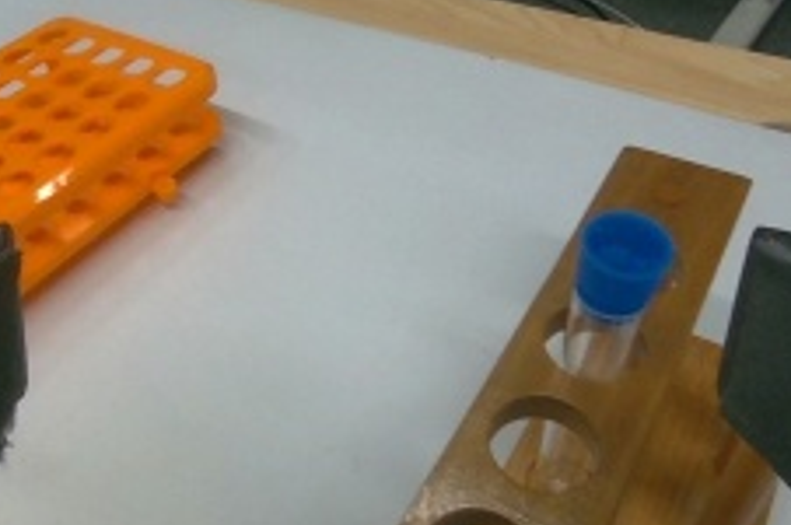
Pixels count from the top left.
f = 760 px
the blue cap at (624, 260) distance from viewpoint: 143 mm
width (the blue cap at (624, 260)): 16 mm
